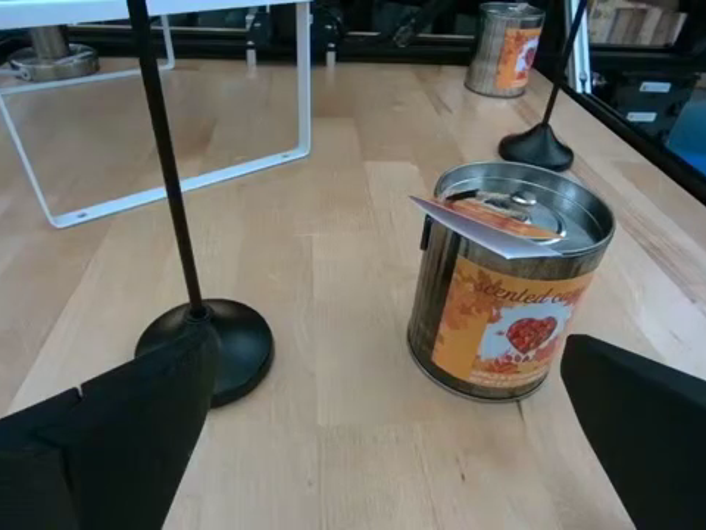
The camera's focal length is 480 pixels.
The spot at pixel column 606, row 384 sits 9.1 cm from the camera.
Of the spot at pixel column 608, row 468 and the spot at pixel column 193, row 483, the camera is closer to the spot at pixel column 608, row 468.
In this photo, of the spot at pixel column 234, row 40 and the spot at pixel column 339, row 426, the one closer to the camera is the spot at pixel column 339, row 426.
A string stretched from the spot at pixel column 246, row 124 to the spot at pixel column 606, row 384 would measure 45.4 cm.
